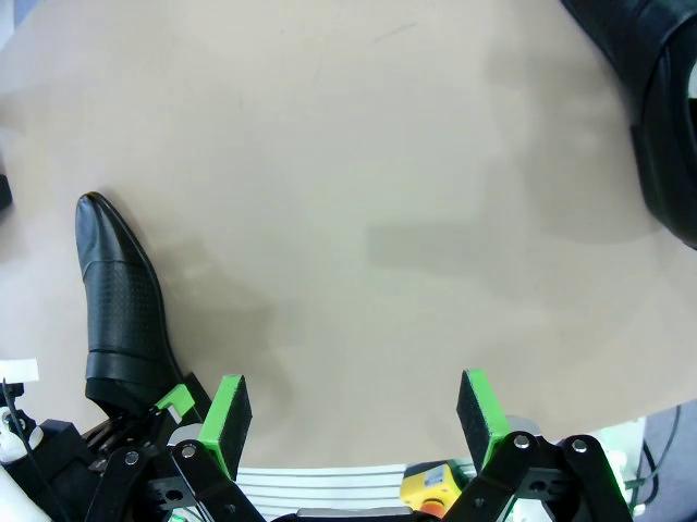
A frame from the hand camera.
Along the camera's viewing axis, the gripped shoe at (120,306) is 0.293 m out.
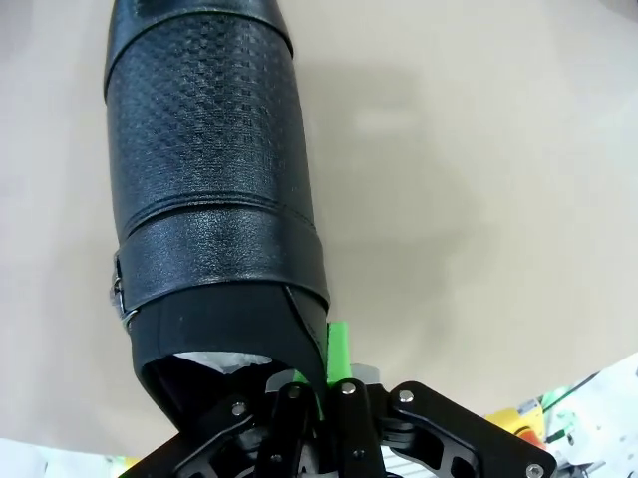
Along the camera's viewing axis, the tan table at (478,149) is 0.173 m out.
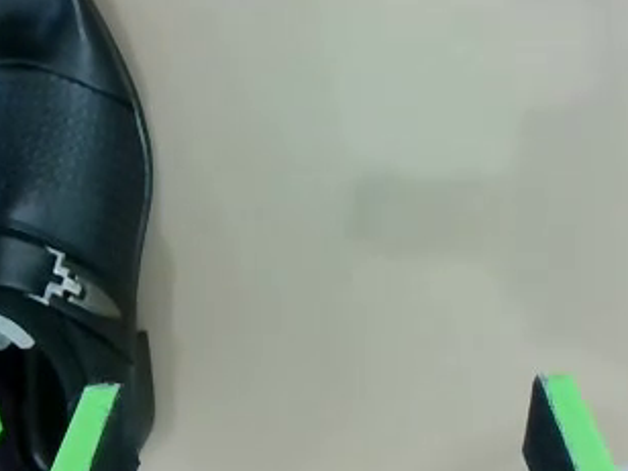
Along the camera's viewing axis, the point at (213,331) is 0.370 m out.
